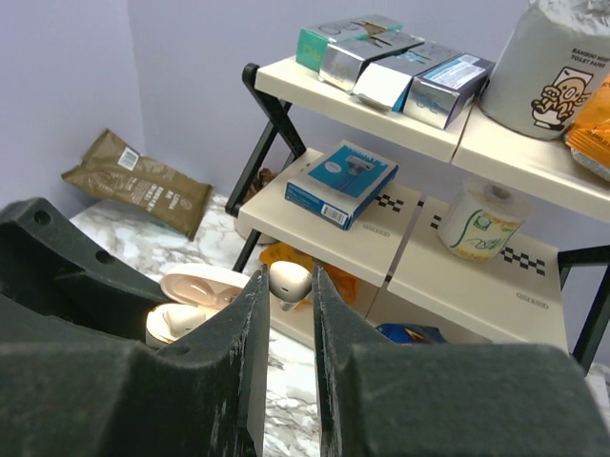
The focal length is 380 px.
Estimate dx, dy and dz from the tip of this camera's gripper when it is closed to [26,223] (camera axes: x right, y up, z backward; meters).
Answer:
(-0.120, 0.023, -0.017)

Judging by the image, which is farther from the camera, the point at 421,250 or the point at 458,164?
the point at 421,250

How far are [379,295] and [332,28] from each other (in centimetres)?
49.1

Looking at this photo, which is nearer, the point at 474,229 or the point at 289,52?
the point at 474,229

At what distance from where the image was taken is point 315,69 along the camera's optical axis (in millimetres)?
443

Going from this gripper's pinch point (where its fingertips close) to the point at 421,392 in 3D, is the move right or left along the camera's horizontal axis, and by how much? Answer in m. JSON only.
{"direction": "right", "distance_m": 0.016}

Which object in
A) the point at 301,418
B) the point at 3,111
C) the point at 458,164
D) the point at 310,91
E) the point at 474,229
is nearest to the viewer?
the point at 458,164

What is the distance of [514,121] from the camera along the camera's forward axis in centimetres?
42.2

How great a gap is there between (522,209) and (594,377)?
457mm

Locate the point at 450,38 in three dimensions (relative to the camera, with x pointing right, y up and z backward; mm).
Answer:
(219, 294, -568)

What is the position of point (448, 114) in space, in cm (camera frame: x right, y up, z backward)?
(14.1, 11.6, -37.3)

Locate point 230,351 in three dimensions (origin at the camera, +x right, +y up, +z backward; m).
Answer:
(-0.015, -0.024, -0.073)

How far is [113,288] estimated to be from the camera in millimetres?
181

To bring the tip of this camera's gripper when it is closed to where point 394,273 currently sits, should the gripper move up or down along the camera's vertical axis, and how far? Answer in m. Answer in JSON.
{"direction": "down", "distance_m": 0.039}

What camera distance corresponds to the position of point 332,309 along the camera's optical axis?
10.1 cm

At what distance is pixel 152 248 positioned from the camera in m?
0.767

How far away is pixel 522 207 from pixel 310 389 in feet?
1.389

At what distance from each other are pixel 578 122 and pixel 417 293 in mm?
268

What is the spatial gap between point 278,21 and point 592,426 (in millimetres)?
737

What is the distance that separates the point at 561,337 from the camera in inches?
18.55

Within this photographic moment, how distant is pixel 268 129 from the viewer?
568 millimetres

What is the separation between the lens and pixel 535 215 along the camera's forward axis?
65.3cm

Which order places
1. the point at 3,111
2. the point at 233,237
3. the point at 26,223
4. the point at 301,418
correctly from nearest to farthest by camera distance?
the point at 26,223
the point at 301,418
the point at 3,111
the point at 233,237

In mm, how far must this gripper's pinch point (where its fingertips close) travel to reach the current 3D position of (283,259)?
539

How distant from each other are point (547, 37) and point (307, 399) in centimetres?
56.5

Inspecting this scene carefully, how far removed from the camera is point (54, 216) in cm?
18.0

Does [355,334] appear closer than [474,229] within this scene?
Yes
